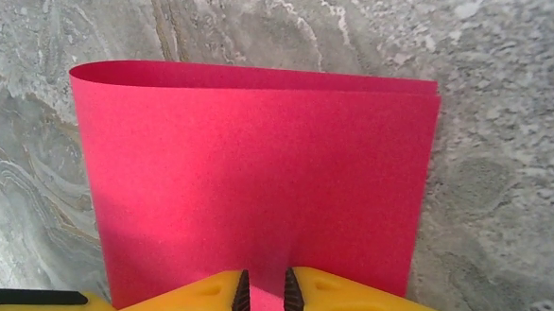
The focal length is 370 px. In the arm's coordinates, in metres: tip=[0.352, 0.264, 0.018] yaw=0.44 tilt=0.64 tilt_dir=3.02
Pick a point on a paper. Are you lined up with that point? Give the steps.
Paper: pixel (255, 175)
Spot straight below the gripper: (269, 285)
Gap right in the picture ≈ 0.002 m
Gap up in the picture ≈ 0.030 m
Picture right, in the arm's axes = (cos(yaw), sin(yaw)) = (cos(0.44), sin(0.44)) = (0.905, 0.426)
Picture up, in the arm's axes = (-sin(yaw), cos(yaw)) = (-0.426, 0.905)
Move = gap right * picture right + gap up * picture up = 0.002 * (0.905, 0.426) + 0.030 * (-0.426, 0.905) = (-0.011, 0.028) m
Goal = tip + move = (0.352, 0.264) + (-0.011, 0.028) = (0.341, 0.292) m
Distance to move = sqrt((-0.011)^2 + 0.028^2) = 0.030 m
Lined up (within 0.02 m)? 0.030 >= 0.02, so no
